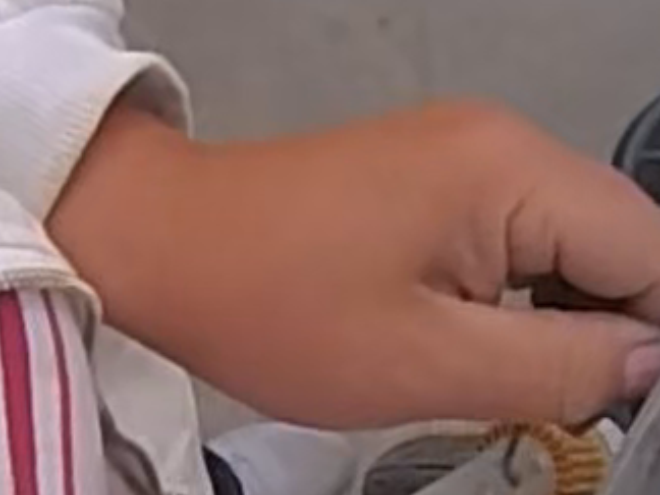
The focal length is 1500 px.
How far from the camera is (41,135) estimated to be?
309 mm

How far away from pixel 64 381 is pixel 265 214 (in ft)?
0.19

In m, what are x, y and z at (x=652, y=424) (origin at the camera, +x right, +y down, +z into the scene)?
(0.065, 0.036, 0.299)

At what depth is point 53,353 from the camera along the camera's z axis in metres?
0.27

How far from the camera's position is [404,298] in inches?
11.57

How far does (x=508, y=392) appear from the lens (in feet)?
0.97

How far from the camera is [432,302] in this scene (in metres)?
0.30

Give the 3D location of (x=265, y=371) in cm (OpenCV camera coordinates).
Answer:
(-1.3, 2.5, 30.7)

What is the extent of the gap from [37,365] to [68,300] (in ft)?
0.07

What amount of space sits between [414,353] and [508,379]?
0.02m

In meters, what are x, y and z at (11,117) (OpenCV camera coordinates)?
(-0.064, -0.026, 0.308)

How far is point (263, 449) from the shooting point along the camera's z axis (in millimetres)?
1357

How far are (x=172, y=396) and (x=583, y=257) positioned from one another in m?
0.24

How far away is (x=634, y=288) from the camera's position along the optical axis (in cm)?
30.0

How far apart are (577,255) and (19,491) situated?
118mm

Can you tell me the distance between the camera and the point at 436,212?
11.53 inches

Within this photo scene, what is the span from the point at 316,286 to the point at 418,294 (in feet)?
0.07

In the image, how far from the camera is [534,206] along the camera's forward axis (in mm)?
295
